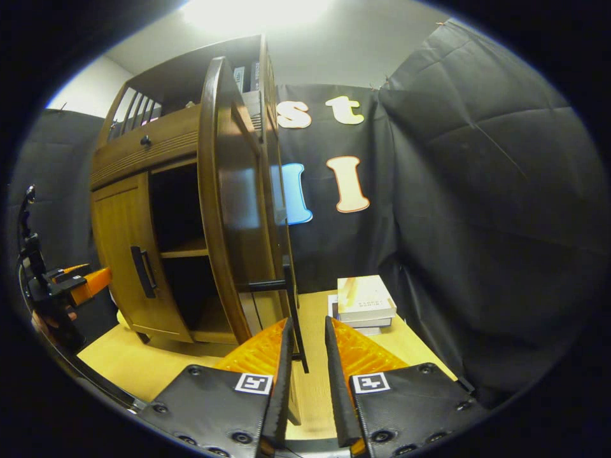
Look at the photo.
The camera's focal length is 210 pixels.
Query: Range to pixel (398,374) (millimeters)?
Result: Somewhere near 56 millimeters.
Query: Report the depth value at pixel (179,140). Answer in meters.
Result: It's roughly 0.352 meters from the lens.
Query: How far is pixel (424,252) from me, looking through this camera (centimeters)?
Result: 78.1 centimeters.
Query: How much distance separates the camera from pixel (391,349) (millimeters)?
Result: Roughly 442 millimeters.
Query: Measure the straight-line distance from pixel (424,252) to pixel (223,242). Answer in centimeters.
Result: Around 88.8 centimeters, point to point.
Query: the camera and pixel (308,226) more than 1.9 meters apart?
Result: No
